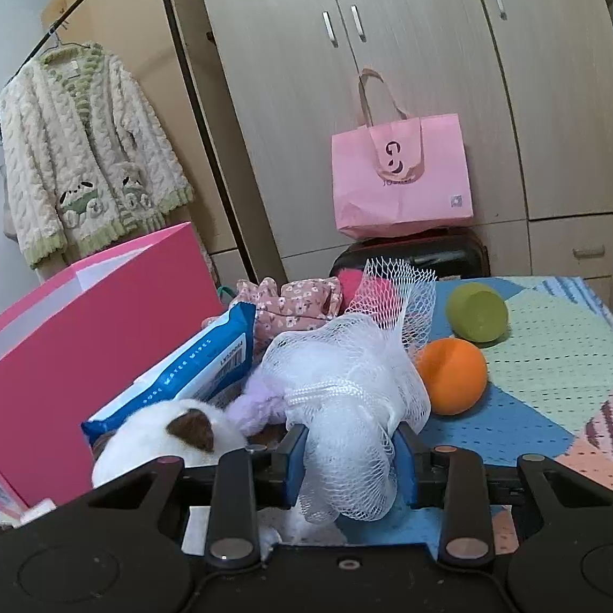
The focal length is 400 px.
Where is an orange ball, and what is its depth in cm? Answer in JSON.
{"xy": [451, 374], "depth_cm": 20.0}
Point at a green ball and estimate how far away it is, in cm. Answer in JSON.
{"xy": [478, 312], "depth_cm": 25.5}
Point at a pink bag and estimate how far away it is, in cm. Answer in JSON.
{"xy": [402, 169], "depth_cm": 83.9}
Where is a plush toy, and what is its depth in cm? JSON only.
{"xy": [177, 438], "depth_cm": 13.3}
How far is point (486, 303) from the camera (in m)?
0.252
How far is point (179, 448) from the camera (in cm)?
13.2
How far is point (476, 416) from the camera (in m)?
0.208
